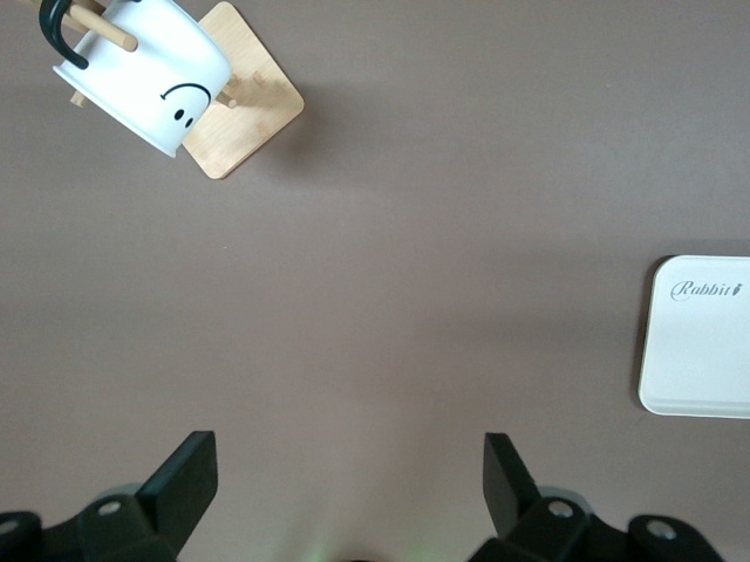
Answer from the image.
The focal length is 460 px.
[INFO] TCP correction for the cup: Left by 144 mm, then up by 186 mm
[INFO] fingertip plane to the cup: 165 mm
